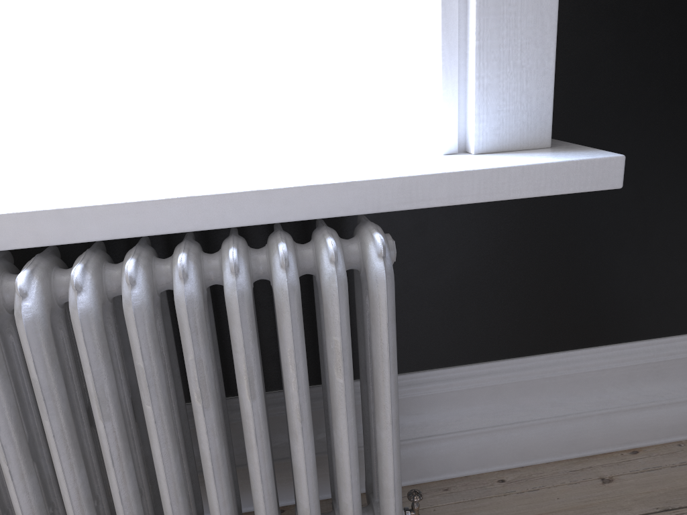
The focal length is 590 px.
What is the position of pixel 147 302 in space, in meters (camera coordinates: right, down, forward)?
(-0.34, 0.06, 1.03)

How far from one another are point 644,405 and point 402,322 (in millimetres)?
776

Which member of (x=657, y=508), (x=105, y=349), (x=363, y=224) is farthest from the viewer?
(x=657, y=508)

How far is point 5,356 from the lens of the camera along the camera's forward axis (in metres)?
1.08

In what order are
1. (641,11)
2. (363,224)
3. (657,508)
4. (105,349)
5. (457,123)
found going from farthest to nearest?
(657,508) > (641,11) > (457,123) > (363,224) > (105,349)

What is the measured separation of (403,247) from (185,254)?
23.7 inches

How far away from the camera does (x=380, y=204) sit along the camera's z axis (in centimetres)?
111

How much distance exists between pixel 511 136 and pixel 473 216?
25 cm

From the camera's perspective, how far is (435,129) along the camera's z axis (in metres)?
1.31

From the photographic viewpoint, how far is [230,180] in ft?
3.83

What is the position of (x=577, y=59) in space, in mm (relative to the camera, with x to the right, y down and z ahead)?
(546, -490, 1388)

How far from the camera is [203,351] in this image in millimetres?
1059

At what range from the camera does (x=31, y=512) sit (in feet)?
3.61

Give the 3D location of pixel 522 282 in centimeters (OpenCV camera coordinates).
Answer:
(47, 3, 155)

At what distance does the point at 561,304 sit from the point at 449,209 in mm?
428

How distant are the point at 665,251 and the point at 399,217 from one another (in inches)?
29.4

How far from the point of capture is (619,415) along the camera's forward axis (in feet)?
5.58

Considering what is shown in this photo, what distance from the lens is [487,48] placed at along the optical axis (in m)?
1.21

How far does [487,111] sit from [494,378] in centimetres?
73

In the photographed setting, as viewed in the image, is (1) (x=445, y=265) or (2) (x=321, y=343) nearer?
(2) (x=321, y=343)

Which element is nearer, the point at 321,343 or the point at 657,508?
the point at 321,343

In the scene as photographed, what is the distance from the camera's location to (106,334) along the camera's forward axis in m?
1.12

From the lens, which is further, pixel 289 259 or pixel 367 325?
pixel 367 325
